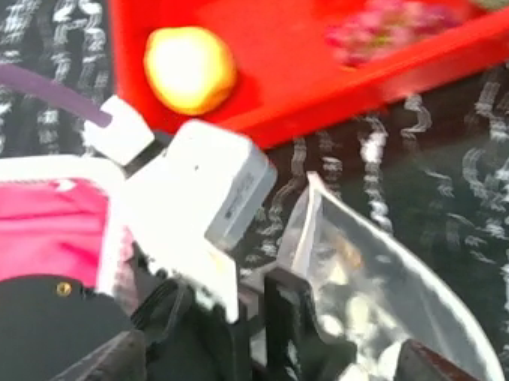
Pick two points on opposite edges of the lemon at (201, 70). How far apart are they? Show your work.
Real size ~ 8.5 cm
Edges: (144, 70), (236, 70)
Apparent size = 236 - 144 = 92 px
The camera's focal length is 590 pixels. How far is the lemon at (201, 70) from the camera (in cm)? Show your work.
Depth = focal length * real size / apparent size = 590 * 8.5 / 92 = 54.5 cm
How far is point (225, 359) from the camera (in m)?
0.259
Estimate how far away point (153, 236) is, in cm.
23.9
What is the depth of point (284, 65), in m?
0.558
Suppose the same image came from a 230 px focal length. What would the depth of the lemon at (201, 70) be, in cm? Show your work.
Depth = focal length * real size / apparent size = 230 * 8.5 / 92 = 21.2 cm
